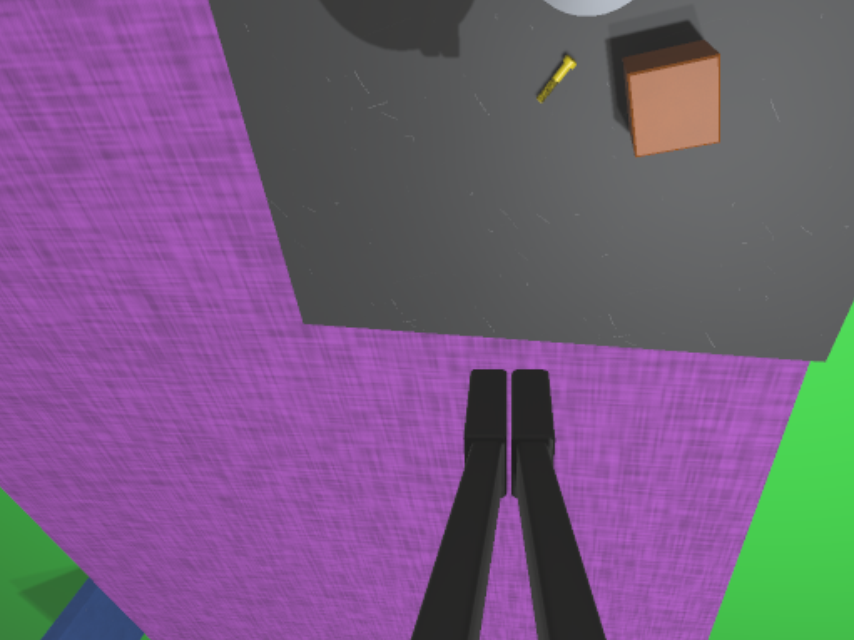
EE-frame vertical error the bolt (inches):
1.8 up
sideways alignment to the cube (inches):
3.1 right
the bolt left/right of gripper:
right
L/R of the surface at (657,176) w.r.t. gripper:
right
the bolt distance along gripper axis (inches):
8.4
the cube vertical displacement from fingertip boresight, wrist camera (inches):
1.7 up
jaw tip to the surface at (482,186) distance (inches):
9.2
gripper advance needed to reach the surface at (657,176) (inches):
8.5
